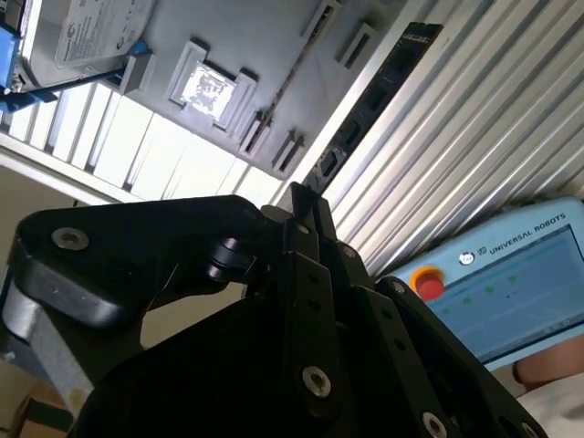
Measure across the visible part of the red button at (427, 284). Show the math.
True size ≈ 3.0 cm
Opposite edges: (420, 275), (437, 297)
Size in pixels = √((437 − 420)² + (297 − 275)²) = 28 px
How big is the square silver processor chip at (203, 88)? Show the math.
True size ≈ 3.8 cm
Opposite edges: (188, 80), (228, 102)
Size in pixels = √((228 − 188)² + (102 − 80)²) = 46 px
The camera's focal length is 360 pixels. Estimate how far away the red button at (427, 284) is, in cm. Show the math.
Depth = focal length × true size ÷ size in pixels = 360 × 3.0 ÷ 28 = 38.6 cm
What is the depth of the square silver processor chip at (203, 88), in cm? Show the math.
Depth = focal length × true size ÷ size in pixels = 360 × 3.8 ÷ 46 = 29.7 cm
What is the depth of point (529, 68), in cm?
32.3
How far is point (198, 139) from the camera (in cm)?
35.0
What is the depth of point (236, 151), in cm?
34.9
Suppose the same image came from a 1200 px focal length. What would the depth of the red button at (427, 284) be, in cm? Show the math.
Depth = focal length × true size ÷ size in pixels = 1200 × 3.0 ÷ 28 = 128.6 cm
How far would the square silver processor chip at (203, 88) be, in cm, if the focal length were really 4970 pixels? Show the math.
Depth = focal length × true size ÷ size in pixels = 4970 × 3.8 ÷ 46 = 410.6 cm
